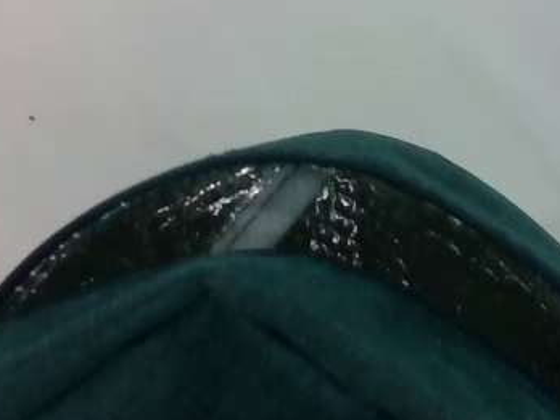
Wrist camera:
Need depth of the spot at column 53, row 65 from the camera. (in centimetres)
43.8cm.
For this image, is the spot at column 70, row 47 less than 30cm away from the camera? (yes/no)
No.
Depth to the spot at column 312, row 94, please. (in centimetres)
51.8cm.
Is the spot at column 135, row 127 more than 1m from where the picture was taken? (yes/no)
No.
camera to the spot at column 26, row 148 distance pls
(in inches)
15.8in.
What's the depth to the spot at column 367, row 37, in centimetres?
57.8cm.
